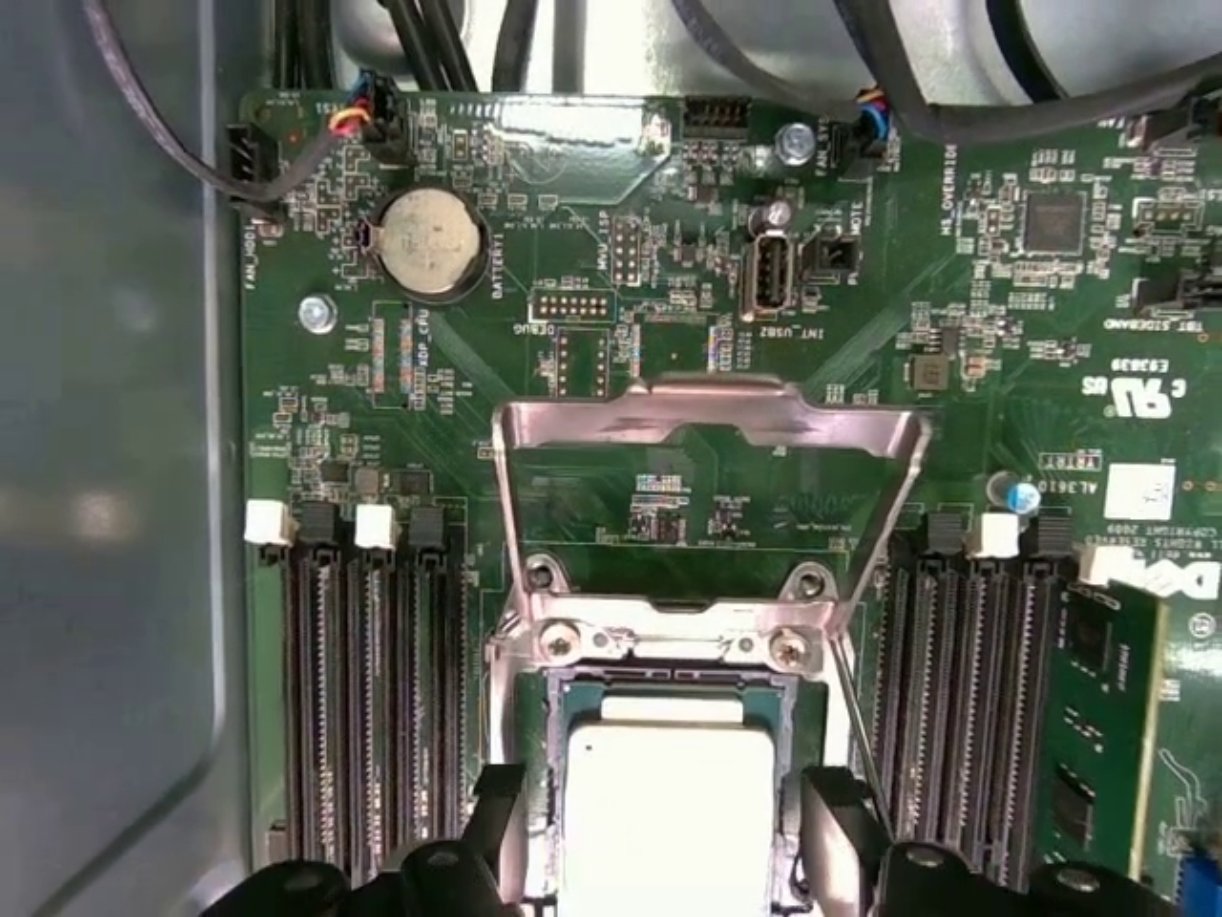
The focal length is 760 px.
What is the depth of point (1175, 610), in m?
0.156
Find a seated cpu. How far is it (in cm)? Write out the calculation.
Position in the image: (669, 824)
Opposite edges: (561, 803), (773, 808)
Span in the image = √((773 - 561)² + (808 - 803)²) = 212 px
Real span ≈ 4.3 cm
Depth = focal length · real span / span in the image = 760 · 4.3 / 212 = 15.4 cm
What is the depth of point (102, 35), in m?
0.109
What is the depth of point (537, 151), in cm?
14.9
